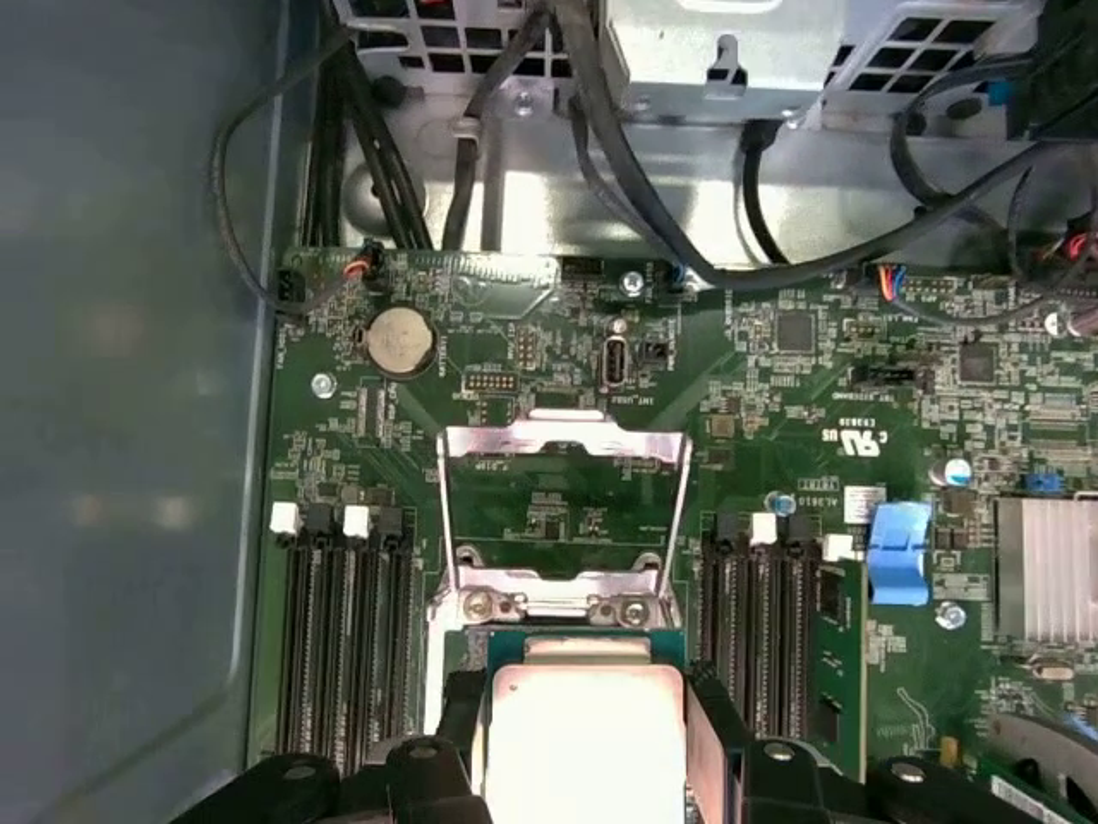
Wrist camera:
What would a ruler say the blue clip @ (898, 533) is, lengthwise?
approx. 30 mm
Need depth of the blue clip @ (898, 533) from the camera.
approx. 203 mm
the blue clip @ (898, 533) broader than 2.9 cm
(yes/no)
no
